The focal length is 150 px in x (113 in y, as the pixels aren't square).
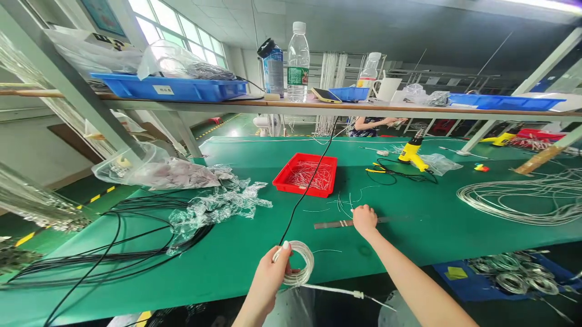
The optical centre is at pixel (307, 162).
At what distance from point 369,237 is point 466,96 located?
844 mm

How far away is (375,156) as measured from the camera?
1038 mm

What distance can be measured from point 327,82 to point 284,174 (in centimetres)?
219.3

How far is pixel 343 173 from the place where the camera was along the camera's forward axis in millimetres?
797

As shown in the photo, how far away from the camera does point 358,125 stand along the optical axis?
1536mm

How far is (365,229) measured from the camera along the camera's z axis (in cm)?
42.0

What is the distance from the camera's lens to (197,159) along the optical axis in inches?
34.05

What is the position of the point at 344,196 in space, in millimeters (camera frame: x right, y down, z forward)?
(155, 192, 621)

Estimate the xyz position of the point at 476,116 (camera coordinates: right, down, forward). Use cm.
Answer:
(89.7, -31.9, 77.7)

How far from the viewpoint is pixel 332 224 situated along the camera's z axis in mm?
493

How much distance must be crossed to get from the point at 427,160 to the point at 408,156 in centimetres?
19.9

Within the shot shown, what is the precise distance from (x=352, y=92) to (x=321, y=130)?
2.278m

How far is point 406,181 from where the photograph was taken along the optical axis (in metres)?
0.752

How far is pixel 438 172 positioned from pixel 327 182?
701 mm

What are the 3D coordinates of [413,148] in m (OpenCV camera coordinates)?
(0.651, -0.113, 0.908)

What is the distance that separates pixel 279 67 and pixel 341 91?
0.236m

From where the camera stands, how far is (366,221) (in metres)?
0.442

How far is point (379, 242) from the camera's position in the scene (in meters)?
0.375
